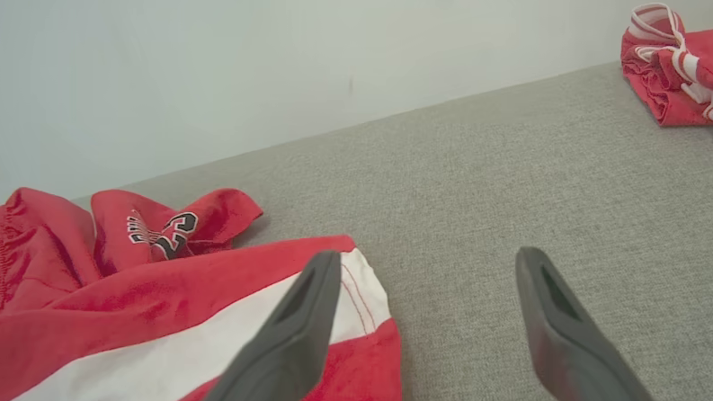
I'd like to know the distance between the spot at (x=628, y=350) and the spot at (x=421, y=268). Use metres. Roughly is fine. roughly 0.11 m
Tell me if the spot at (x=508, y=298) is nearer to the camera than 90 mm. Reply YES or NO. NO
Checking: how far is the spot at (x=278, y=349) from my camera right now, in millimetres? roughly 81 mm
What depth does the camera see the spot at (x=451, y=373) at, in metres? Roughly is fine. roughly 0.17 m
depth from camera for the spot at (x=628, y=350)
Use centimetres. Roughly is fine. roughly 15 cm
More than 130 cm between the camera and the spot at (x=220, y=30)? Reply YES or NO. NO
